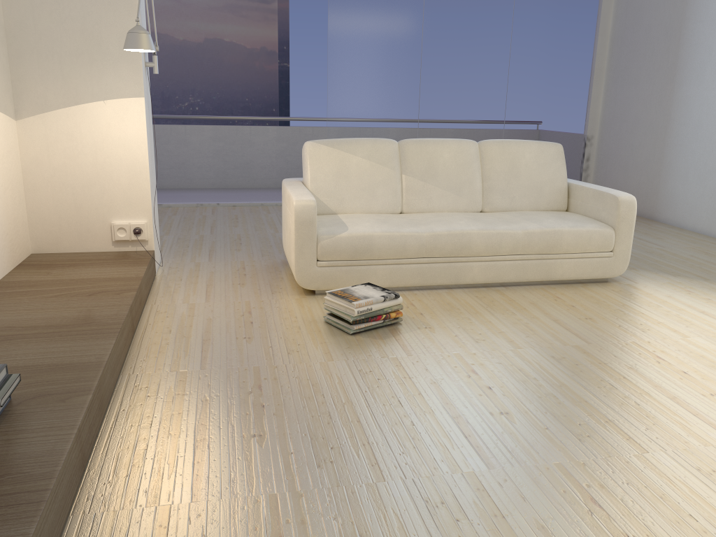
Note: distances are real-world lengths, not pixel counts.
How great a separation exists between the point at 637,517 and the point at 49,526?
154 cm

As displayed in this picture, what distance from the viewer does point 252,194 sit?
710 cm

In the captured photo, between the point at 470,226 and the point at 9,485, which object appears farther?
the point at 470,226

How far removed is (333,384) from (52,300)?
143 centimetres

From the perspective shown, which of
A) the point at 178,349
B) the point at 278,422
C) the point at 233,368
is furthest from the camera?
the point at 178,349

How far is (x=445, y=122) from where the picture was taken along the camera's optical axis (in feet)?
22.1

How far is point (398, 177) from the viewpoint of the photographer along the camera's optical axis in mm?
4138

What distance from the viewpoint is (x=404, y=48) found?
21.1 ft

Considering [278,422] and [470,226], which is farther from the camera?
[470,226]

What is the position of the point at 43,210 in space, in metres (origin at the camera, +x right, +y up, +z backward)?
(-1.87, 0.34, -3.69)

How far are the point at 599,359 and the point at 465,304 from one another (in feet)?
2.89

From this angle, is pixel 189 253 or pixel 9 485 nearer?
pixel 9 485

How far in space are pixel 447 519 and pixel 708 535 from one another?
69 centimetres

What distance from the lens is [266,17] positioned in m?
12.5

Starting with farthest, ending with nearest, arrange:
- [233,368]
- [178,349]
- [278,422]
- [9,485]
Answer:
[178,349] > [233,368] > [278,422] > [9,485]

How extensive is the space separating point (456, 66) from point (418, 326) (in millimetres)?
4303

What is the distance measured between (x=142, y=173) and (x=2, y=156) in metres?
0.74

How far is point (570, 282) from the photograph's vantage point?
3958mm

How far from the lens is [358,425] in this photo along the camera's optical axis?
217cm

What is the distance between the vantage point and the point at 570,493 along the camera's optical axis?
5.97ft

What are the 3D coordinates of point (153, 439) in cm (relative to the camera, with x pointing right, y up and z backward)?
(-68, -57, -206)

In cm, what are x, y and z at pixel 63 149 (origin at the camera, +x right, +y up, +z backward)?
(-172, 69, -363)

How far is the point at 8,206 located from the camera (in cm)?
336
